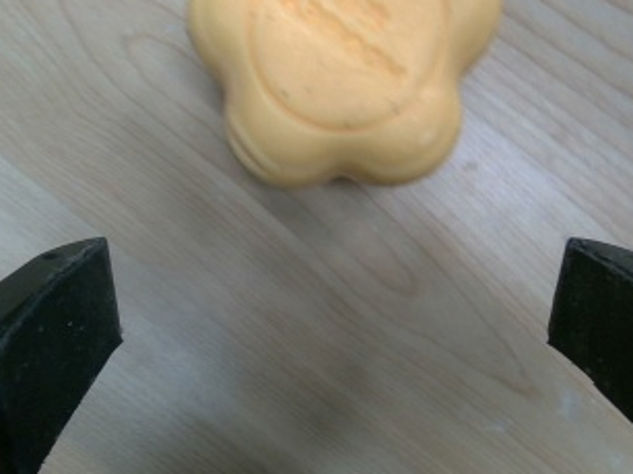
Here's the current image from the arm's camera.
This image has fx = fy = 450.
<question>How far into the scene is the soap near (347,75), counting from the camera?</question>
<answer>I'd estimate 0.086 metres.</answer>
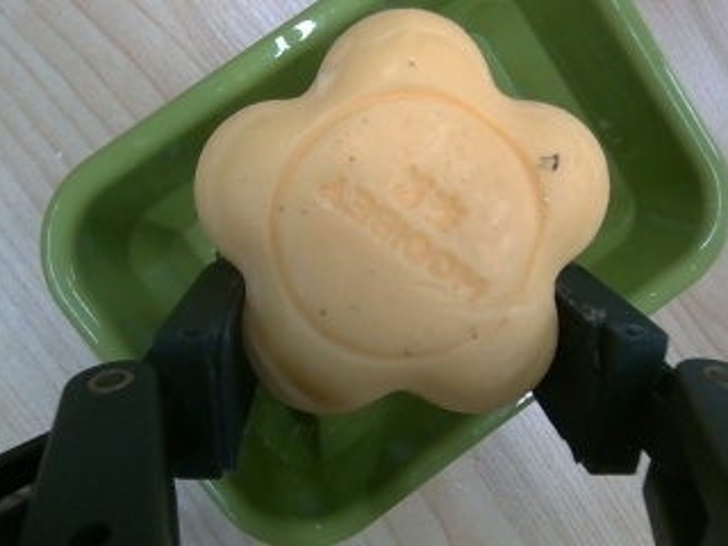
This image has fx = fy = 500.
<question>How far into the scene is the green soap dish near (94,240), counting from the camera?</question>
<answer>I'd estimate 0.096 metres.</answer>
